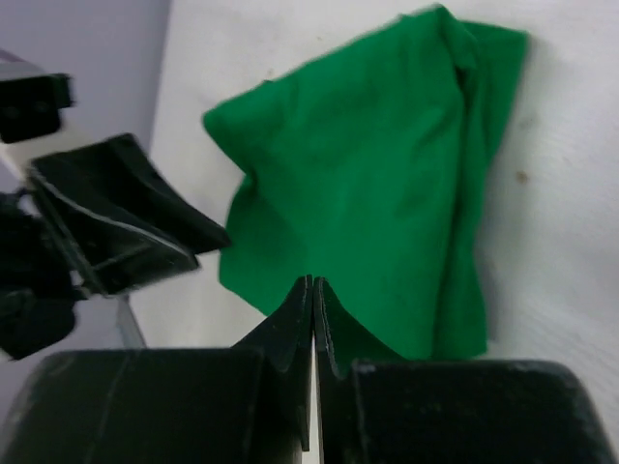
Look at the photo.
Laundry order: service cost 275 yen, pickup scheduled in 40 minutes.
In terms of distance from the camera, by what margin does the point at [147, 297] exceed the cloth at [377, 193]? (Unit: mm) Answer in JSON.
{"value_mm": 403}
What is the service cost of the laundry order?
275 yen
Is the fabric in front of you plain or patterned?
Plain, with no pattern
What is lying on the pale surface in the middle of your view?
It is a folded piece of green cloth.
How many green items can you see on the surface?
There is one green item.
